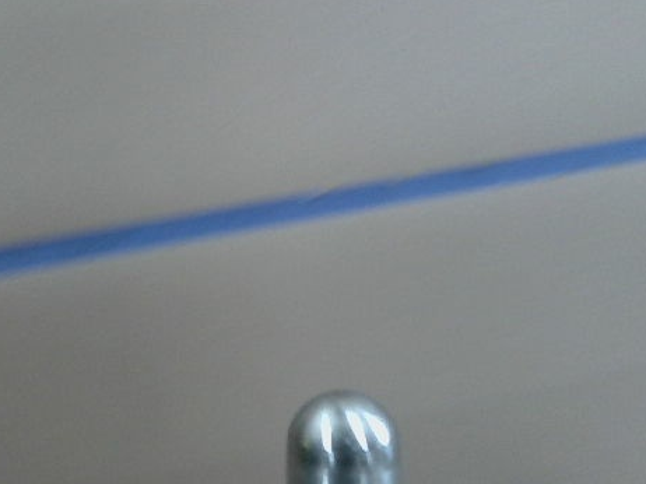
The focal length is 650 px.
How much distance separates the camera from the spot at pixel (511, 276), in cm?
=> 23.8cm
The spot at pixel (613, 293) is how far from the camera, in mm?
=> 243mm
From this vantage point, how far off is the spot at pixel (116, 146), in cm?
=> 22.2cm
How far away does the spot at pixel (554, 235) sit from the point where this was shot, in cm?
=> 24.1cm
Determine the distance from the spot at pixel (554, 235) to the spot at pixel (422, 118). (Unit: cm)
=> 6.5cm
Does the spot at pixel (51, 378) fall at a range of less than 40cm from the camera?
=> Yes
